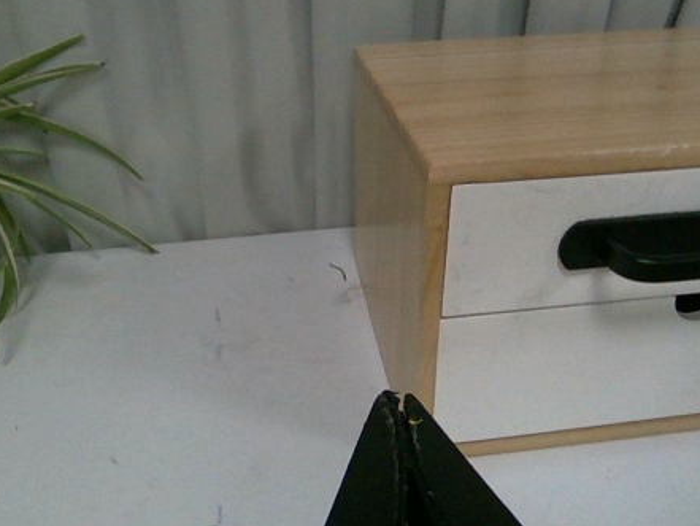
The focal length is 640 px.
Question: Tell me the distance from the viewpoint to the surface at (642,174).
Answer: 323 mm

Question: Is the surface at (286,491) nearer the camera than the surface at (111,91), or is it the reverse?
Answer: The surface at (286,491)

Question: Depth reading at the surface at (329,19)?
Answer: 548 mm

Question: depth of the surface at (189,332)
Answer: 529 mm

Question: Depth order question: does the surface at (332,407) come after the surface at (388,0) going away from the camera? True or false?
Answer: False

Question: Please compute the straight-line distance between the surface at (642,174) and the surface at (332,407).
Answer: 255 mm

